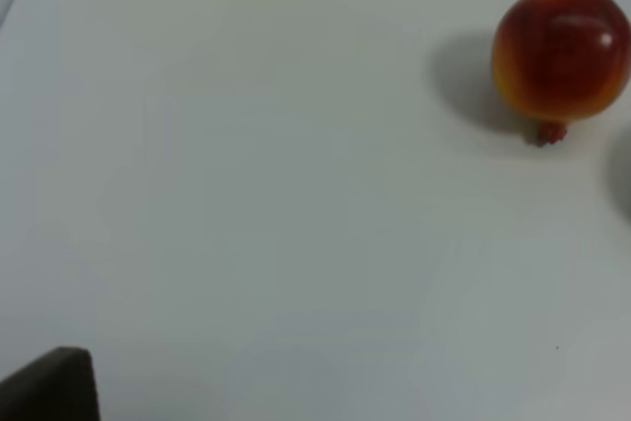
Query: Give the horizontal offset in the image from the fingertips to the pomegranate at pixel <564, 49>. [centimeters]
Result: 11.2 centimeters right, approximately.
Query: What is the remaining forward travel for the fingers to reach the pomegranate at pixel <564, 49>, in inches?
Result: Looks like 10.8 inches.
